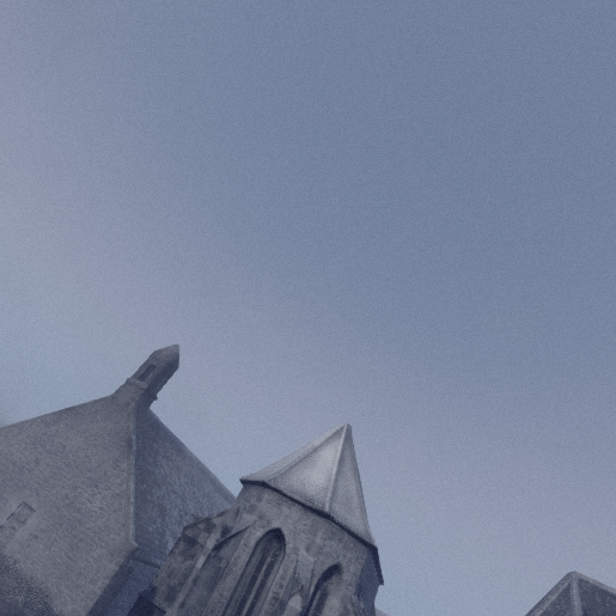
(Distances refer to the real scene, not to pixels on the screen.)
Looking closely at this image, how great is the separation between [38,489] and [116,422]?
4.62 metres

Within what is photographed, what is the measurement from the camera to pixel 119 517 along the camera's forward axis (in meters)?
20.0

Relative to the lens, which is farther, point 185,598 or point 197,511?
point 197,511

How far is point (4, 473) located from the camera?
22924mm

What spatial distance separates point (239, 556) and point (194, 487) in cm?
1714

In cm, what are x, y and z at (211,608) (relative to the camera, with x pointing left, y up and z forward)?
(330, -1041, 1429)

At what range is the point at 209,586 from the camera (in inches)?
571

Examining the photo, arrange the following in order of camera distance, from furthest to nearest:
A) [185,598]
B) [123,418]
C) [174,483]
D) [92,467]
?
[174,483], [123,418], [92,467], [185,598]

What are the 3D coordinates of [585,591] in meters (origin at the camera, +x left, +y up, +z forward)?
(-13.31, -13.49, 18.59)

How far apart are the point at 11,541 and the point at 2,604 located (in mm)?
9062

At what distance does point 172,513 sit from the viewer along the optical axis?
25.2m

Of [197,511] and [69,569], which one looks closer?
[69,569]

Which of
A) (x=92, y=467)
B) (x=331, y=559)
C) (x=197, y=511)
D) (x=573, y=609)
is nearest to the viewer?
(x=331, y=559)

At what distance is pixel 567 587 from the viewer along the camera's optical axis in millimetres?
18874

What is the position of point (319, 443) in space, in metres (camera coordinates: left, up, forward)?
(-0.67, -6.54, 19.13)

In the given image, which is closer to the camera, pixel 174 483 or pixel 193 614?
pixel 193 614

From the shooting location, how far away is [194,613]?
46.2 ft

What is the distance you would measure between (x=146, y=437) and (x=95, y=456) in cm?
306

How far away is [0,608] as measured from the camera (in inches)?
516

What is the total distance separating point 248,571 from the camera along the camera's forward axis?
15.1m

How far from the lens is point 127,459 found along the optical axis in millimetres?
21986

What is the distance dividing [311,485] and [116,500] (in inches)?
421

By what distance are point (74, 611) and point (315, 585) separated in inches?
428
